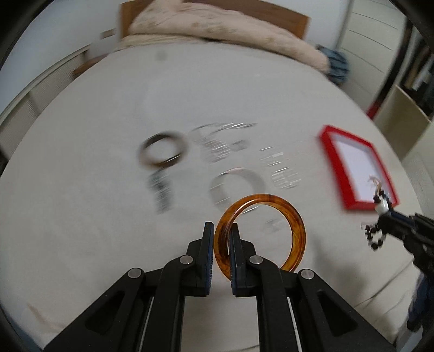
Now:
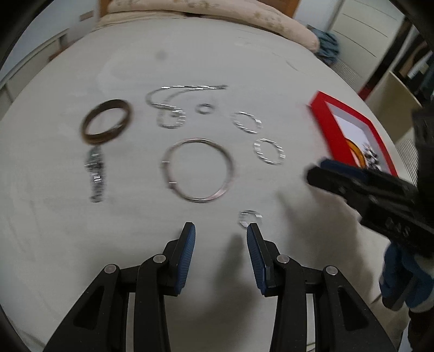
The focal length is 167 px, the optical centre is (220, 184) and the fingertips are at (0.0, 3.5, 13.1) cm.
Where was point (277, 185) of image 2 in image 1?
[294, 202]
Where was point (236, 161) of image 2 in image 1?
[266, 185]
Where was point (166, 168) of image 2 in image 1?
[216, 190]
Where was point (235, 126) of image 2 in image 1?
[265, 157]
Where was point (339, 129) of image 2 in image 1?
[343, 156]
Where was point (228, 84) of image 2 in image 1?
[257, 121]
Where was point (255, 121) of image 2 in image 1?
[279, 154]
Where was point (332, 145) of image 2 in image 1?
[336, 170]
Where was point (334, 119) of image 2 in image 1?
[338, 148]
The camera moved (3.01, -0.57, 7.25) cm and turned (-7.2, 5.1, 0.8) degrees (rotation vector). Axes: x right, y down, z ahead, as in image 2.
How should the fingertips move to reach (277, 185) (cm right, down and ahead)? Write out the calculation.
In image 1: (294, 202)
Lens distortion: small
With the camera's turn undone = (294, 202) rotated by (7.2, -5.1, -0.8) degrees = (277, 180)
Shift in y = 180 - 185 = -5 px, too small to triangulate
Depth by eye ≈ 17.1 cm
Right of the camera ≈ 6.2 cm
Down from the camera ≈ 0.2 cm
Offset = (right, down, depth) - fingertips = (6.2, 0.2, 17.1) - (0.0, 3.5, 13.1) = (6.2, -3.3, 4.0) cm
Is that point where the fingertips would close? no
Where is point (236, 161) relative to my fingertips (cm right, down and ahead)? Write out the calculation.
In image 1: (266, 185)
Lens distortion: too large to triangulate
Depth by eye ≈ 17.4 cm
Right of the camera = (x - centre x) · depth / focal length = (236 - 220) · 17.4 / 167 = 1.7 cm
Down from the camera = (y - centre y) · depth / focal length = (161 - 184) · 17.4 / 167 = -2.4 cm
Offset = (right, down, depth) - fingertips = (1.7, -2.4, 17.4) - (0.0, 3.5, 13.1) = (1.7, -5.9, 4.3) cm
Is that point where the fingertips would close? no
